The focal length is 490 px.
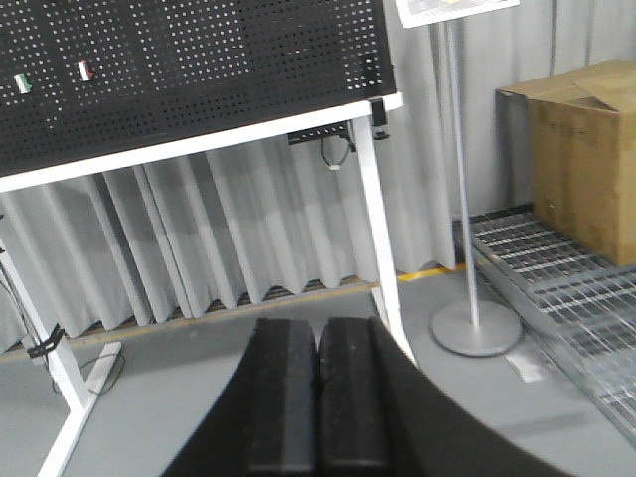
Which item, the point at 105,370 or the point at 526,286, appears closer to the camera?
the point at 526,286

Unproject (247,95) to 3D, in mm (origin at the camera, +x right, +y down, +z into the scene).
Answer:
(-149, -272, 1055)

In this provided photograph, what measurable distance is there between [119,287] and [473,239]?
139.1 centimetres

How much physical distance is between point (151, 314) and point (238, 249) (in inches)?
18.64

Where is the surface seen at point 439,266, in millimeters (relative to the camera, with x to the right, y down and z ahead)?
(498, 178, 2031)

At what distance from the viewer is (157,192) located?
1.787 m

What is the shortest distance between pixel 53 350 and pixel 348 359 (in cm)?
166.8

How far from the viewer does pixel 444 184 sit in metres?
1.864

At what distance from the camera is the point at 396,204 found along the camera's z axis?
1.909m

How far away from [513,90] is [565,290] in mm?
782

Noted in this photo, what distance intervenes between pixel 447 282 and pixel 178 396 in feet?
3.470

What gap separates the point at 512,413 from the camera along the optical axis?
4.239 ft

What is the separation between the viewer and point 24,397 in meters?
1.767

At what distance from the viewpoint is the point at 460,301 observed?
1800mm

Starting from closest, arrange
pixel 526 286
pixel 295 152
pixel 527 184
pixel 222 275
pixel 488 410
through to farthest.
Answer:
pixel 488 410 → pixel 526 286 → pixel 295 152 → pixel 222 275 → pixel 527 184

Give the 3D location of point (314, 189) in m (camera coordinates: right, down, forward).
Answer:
(-0.013, -0.129, 1.859)

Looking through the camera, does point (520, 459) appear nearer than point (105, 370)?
Yes

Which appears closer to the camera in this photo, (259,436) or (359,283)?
(259,436)

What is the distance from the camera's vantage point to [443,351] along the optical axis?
1.567 meters

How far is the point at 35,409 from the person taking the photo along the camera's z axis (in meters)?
1.687

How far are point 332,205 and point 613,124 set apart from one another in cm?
95.2

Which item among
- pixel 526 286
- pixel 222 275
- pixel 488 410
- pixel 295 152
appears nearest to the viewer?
pixel 488 410

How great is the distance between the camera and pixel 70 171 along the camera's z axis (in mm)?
1063
